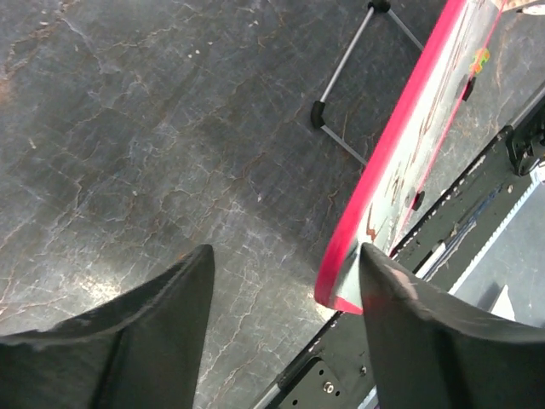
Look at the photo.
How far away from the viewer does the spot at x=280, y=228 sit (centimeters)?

35.2 cm.

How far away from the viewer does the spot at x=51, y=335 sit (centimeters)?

6.6 cm.

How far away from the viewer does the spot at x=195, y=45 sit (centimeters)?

29.5 cm.

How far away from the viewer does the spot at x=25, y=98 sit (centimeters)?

24.7 cm.

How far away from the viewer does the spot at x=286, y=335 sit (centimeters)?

37.1 cm.

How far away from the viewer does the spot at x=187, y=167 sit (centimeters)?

30.3 cm.

